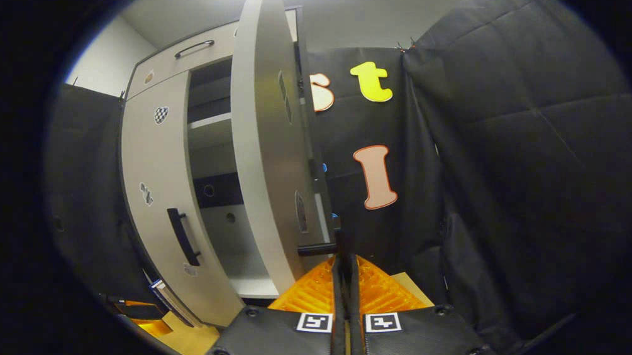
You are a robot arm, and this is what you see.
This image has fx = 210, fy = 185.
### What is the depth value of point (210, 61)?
33 centimeters

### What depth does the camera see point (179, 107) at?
34 centimeters

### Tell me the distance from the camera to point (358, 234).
84 centimeters

